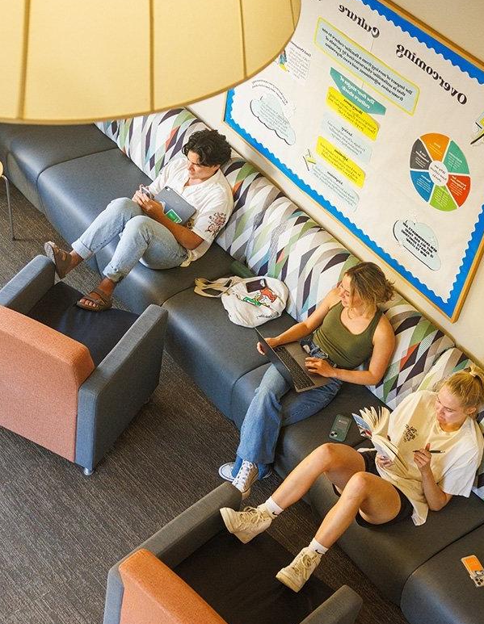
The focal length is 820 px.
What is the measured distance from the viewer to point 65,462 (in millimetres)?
3867

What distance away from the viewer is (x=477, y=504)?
356cm

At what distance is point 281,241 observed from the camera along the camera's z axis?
14.0ft

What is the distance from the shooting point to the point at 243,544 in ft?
10.6

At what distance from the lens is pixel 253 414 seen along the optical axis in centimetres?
368

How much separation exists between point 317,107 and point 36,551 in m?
2.47

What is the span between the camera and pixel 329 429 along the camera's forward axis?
3736 millimetres

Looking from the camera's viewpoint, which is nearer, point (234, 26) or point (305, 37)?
point (234, 26)

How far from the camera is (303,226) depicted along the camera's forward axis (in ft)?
14.0

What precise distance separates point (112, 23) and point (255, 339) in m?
3.47

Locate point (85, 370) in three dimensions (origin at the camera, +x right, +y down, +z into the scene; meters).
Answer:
(-0.67, 0.25, 3.50)

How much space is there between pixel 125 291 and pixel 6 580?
64.2 inches

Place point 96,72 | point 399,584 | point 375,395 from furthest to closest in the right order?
point 375,395 > point 399,584 > point 96,72

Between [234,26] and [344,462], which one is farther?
[344,462]

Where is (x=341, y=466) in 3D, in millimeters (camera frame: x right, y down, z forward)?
(416, 649, 3426)

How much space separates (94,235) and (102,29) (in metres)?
3.78

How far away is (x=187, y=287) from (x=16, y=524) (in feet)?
4.71

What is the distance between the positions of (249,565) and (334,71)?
230cm

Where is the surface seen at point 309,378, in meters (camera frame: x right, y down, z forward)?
(0.31, 0.31, 3.80)

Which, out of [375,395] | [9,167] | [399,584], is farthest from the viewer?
[9,167]

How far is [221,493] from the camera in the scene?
3196 mm

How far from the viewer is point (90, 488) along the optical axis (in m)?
3.77

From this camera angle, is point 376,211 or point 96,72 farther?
point 376,211
